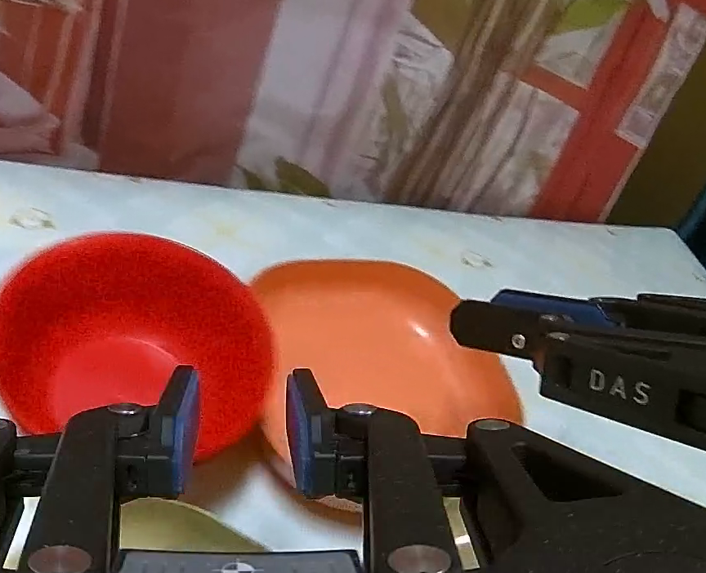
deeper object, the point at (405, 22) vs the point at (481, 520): The point at (405, 22).
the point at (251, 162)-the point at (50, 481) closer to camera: The point at (50, 481).
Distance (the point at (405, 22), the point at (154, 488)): 392 millimeters.
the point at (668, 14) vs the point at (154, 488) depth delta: 350 millimeters.
